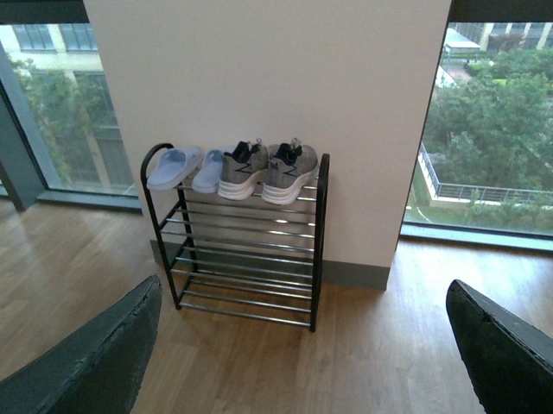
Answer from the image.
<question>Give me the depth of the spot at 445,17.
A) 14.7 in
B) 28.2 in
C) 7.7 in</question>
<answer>B</answer>
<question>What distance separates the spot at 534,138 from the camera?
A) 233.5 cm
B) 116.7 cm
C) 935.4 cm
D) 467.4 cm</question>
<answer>B</answer>
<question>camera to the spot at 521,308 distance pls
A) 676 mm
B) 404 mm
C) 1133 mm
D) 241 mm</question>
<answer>C</answer>
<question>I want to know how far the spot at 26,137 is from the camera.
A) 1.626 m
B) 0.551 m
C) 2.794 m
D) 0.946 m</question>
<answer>A</answer>
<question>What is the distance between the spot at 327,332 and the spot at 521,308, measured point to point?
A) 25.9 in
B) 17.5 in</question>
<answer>A</answer>
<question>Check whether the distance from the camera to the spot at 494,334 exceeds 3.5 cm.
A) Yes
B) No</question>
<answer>A</answer>
